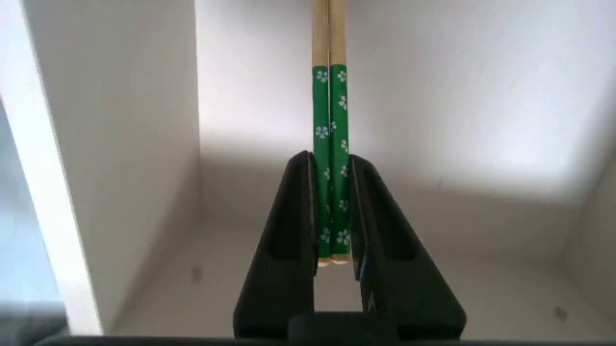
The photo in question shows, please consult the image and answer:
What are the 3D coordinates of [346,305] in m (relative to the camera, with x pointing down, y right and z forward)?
(0.092, 0.028, 0.217)

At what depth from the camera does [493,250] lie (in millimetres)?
268

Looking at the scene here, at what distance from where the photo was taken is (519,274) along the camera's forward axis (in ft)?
0.84

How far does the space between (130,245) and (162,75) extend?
97 millimetres

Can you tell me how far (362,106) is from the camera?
224 millimetres

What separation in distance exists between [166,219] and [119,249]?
2.02 inches

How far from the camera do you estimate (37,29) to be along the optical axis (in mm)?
98

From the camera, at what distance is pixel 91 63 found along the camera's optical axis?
0.402 feet

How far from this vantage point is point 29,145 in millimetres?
115

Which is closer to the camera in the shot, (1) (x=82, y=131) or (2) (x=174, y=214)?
(1) (x=82, y=131)

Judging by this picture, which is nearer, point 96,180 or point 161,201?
point 96,180

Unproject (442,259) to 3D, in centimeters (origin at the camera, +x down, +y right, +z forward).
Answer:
(7.5, 11.6, 26.8)

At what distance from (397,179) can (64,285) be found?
0.22 meters

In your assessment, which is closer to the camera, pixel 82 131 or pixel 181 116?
pixel 82 131

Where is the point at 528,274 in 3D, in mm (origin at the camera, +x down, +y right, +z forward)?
(84, 183, 256)

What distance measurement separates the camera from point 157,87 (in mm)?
174

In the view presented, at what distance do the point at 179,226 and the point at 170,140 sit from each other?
0.238 ft

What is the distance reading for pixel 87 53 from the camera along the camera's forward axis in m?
0.12

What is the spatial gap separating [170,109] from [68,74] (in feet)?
0.27

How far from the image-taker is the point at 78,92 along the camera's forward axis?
0.12 meters
